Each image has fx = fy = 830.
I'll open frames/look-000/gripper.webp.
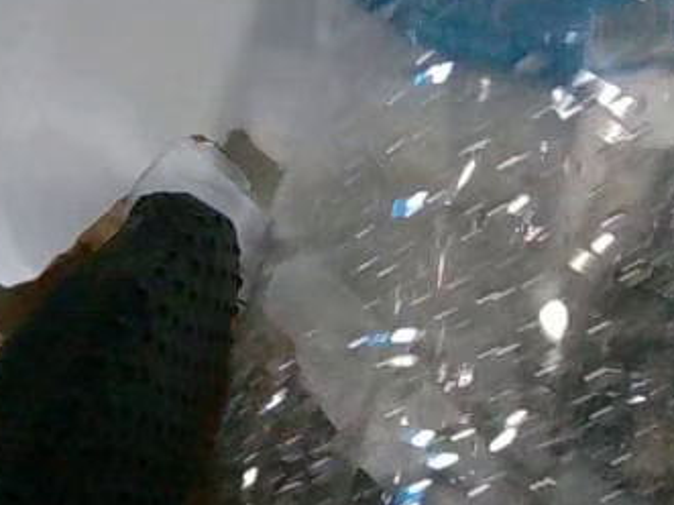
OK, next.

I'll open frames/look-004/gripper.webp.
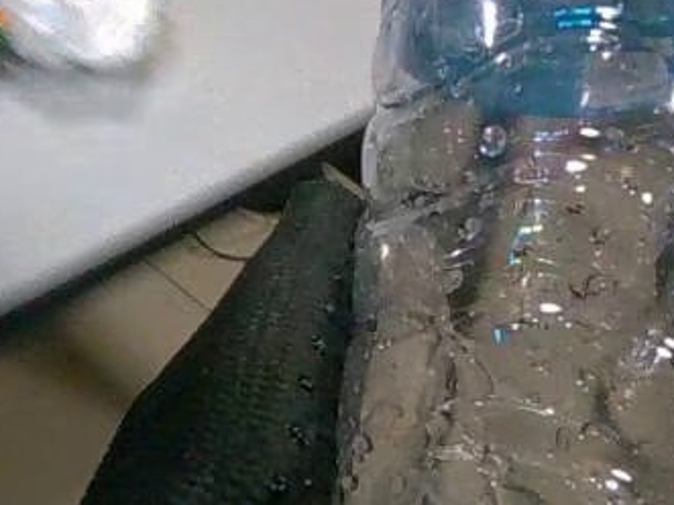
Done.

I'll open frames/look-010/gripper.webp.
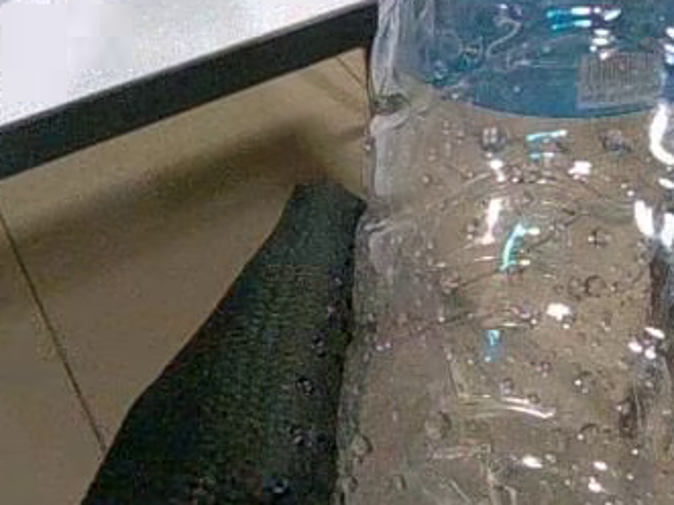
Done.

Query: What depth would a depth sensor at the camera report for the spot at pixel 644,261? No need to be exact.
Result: 3 inches
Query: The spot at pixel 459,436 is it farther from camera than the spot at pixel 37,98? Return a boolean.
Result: False
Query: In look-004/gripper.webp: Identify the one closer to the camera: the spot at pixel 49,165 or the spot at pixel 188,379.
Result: The spot at pixel 188,379
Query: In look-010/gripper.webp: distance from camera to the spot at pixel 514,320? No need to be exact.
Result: 3 inches
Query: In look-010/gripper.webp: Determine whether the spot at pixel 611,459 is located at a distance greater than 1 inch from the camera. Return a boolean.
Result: True
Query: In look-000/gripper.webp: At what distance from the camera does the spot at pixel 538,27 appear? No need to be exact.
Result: 3 inches
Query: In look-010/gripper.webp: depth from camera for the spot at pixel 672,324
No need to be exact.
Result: 3 inches
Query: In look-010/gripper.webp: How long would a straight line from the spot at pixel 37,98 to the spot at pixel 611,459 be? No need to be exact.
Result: 8 inches
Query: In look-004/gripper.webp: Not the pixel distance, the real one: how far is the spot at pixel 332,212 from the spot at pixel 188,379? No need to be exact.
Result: 1 inch
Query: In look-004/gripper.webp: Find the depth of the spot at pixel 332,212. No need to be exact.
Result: 3 inches
